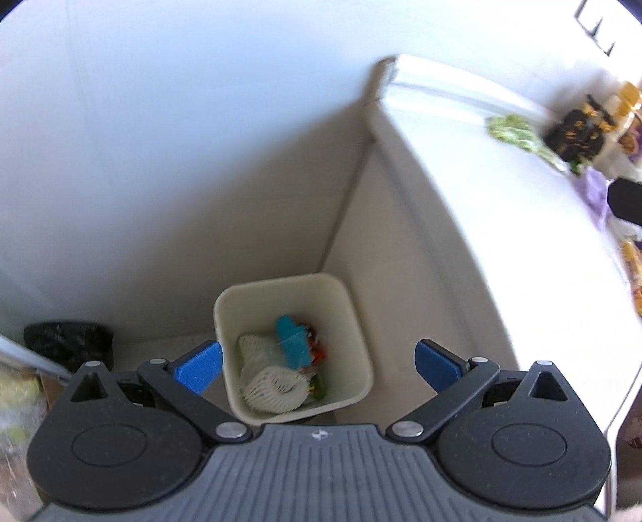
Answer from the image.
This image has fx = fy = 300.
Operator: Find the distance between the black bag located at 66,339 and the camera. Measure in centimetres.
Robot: 51.3 cm.
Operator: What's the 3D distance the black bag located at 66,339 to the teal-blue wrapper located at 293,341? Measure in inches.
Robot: 22.0 in.
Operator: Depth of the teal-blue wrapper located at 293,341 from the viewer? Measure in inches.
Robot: 21.1 in.
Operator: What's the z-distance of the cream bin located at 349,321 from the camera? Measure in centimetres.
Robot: 44.5 cm.
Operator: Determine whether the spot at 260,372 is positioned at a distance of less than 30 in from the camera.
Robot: Yes.
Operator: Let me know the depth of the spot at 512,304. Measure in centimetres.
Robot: 18.1 cm.
